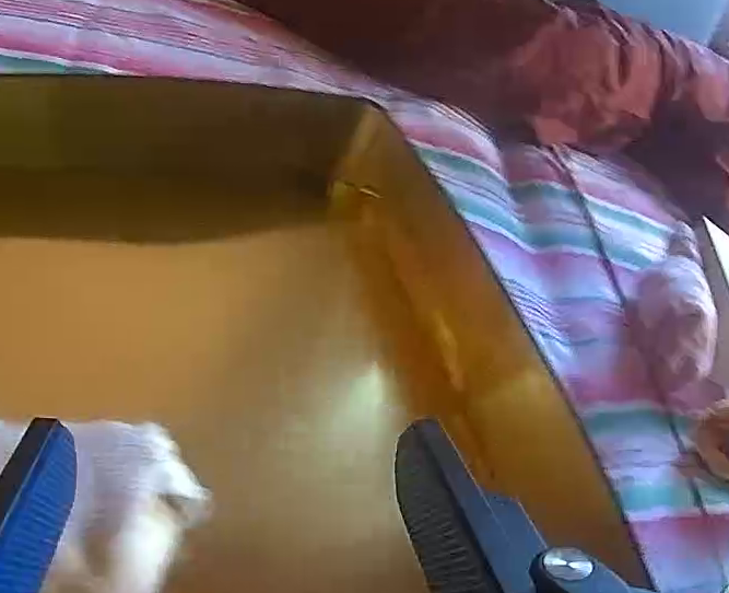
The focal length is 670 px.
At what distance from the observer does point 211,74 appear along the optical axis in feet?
1.226

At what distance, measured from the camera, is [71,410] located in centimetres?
21.4

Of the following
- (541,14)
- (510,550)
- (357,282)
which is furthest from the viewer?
(541,14)

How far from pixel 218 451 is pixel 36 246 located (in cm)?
11.2

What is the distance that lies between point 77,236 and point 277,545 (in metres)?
0.149

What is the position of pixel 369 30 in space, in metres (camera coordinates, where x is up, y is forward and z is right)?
(0.175, 0.424, 0.008)

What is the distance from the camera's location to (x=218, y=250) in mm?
289

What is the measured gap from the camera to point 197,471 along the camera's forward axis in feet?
0.725

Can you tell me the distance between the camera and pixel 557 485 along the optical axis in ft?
0.771

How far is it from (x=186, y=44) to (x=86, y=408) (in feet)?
0.842

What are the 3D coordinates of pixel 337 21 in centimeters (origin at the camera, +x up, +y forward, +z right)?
(18.5, 43.0, -1.4)

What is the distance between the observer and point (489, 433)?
269 mm

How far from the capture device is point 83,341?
0.232m

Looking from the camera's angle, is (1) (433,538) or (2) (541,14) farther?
(2) (541,14)

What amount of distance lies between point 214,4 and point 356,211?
0.692 feet

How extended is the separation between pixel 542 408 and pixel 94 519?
6.38 inches

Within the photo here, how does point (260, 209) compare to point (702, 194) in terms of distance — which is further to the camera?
point (702, 194)

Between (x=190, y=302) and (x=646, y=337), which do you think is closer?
(x=190, y=302)

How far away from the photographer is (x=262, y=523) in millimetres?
219

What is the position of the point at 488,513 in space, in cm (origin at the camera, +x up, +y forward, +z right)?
(-3.0, 9.0, 1.8)

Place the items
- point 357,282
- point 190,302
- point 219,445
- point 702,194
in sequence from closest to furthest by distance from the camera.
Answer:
point 219,445 → point 190,302 → point 357,282 → point 702,194

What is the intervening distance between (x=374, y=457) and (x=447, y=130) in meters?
0.255

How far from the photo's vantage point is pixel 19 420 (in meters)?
0.202
